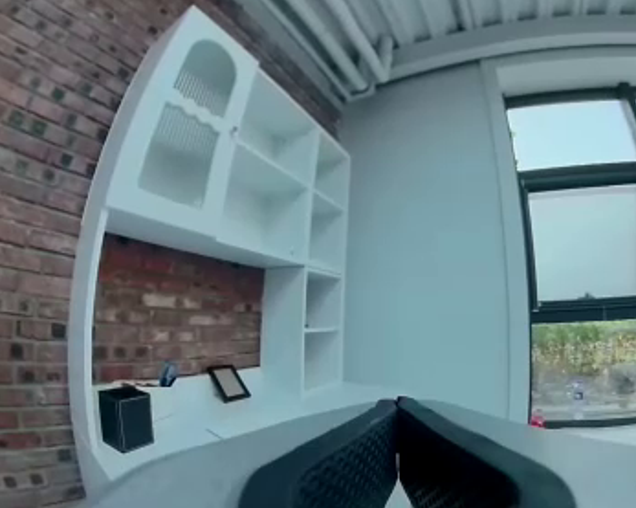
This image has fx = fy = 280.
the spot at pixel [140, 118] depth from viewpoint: 0.6 metres.
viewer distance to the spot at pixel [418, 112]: 1.6 metres.
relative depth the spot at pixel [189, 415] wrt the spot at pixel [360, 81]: -0.9 metres.
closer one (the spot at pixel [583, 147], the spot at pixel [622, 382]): The spot at pixel [622, 382].
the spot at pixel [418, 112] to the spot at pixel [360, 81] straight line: 0.4 metres.
